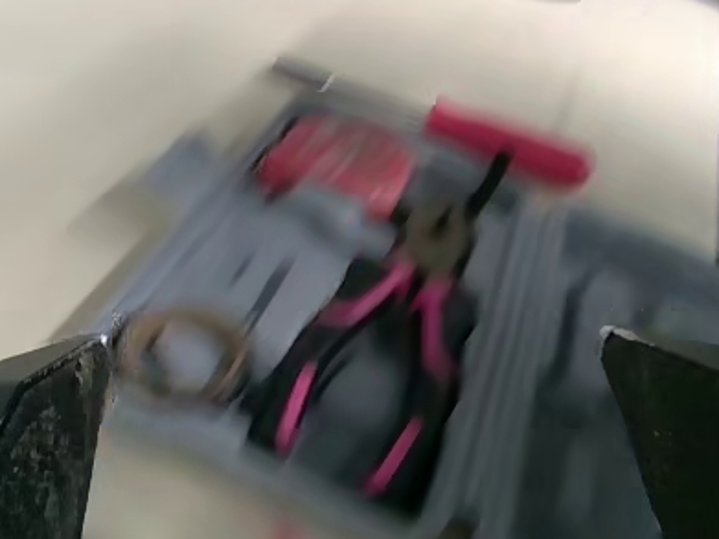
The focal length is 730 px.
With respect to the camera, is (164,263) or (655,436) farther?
(164,263)

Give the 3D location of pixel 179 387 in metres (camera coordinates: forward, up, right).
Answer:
(0.215, -0.036, -0.055)

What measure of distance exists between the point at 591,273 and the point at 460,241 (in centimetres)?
6.5

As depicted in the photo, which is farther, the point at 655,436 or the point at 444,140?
the point at 444,140

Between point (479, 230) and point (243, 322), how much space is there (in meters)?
0.12

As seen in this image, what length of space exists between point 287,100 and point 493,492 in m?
0.23

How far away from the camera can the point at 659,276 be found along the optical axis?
1.077 feet

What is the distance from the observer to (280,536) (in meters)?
0.21

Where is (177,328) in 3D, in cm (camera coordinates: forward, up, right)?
(22.7, -1.9, -5.8)

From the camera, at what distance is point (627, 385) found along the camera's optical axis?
101 millimetres

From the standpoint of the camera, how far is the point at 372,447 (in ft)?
0.72

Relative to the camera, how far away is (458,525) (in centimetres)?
20.6

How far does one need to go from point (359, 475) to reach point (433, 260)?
98 millimetres

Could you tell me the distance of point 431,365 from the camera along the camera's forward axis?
240 mm

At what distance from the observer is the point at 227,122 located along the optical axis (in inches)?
13.67

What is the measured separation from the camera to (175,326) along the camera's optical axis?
227mm

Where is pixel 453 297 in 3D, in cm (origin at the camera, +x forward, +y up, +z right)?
(26.9, -1.1, 3.4)

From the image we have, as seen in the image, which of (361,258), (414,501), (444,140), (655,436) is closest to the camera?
(655,436)

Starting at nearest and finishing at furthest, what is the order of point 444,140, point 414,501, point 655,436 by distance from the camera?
point 655,436
point 414,501
point 444,140

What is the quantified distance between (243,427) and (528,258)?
147mm

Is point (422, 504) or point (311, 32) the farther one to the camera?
point (311, 32)

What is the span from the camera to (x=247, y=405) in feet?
0.71

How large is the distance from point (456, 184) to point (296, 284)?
4.04 inches
